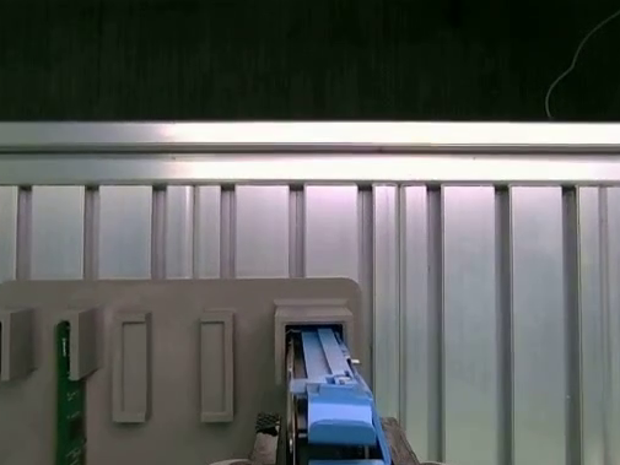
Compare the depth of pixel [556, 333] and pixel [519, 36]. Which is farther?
Pixel [519, 36] is the more distant one.

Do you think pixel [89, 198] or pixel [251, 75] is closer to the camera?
That's pixel [89, 198].

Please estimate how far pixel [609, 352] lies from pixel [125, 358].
Roughly 274 mm.

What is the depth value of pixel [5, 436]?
Estimated at 265 mm.

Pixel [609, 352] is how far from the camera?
287 mm from the camera.

